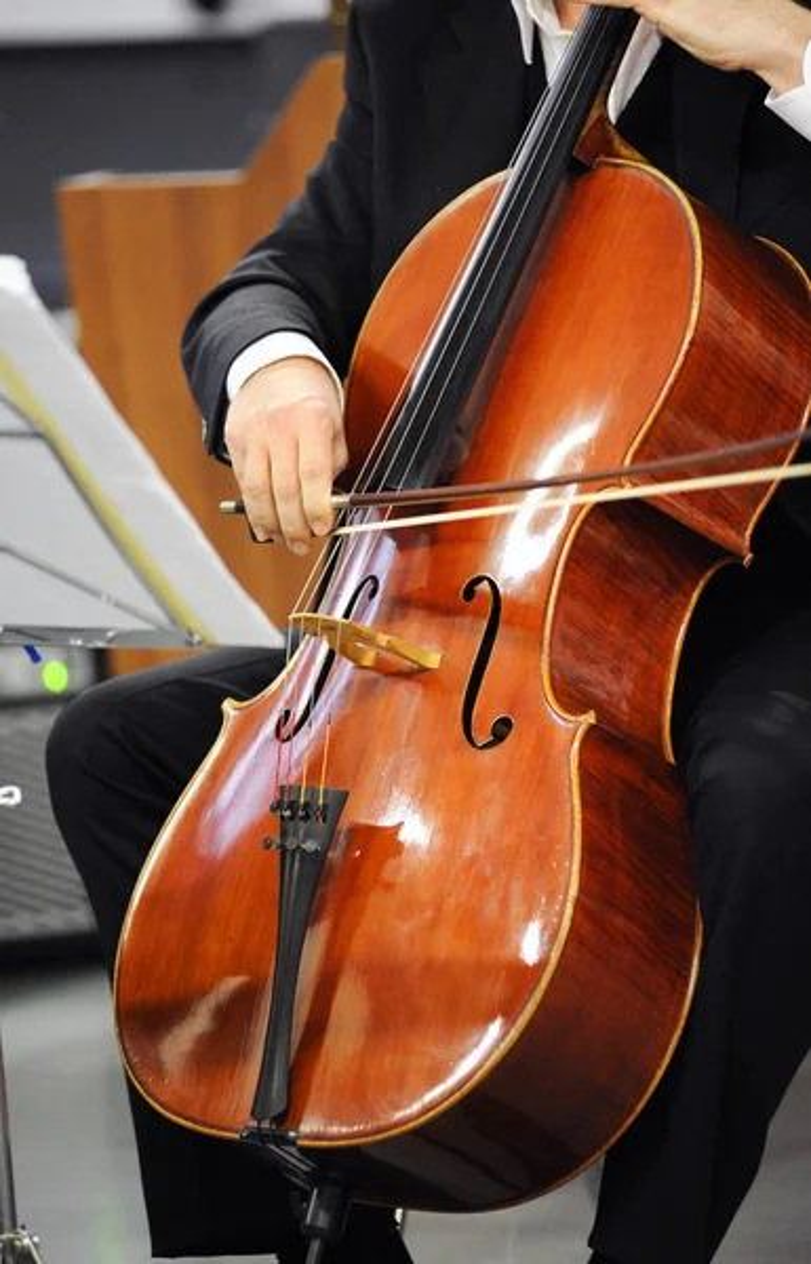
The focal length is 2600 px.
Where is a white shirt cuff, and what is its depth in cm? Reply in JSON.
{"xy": [272, 357], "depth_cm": 207.2}
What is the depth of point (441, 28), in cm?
222.2
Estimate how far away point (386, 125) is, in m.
2.233
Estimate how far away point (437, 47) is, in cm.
222.3
